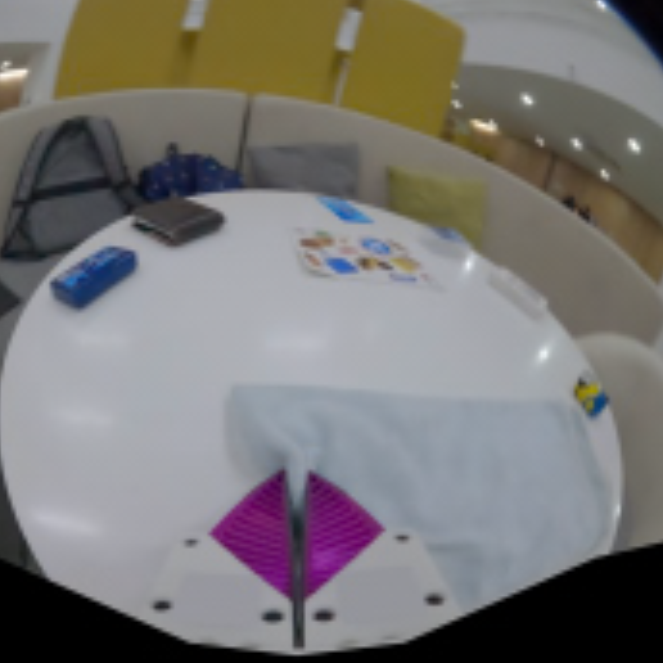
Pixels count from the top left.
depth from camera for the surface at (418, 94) 123.0 cm.
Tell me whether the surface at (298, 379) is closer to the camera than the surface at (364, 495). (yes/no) No.
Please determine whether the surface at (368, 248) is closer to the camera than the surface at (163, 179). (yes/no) Yes.
